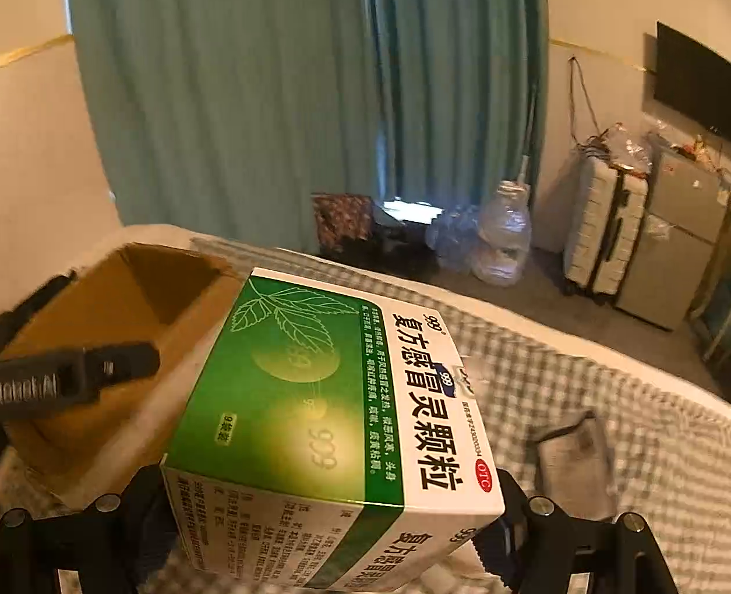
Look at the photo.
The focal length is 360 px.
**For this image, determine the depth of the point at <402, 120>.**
1.91m

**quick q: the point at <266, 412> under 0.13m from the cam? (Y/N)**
Y

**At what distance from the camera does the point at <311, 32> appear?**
1.23m

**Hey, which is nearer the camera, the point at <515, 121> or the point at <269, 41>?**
the point at <269, 41>

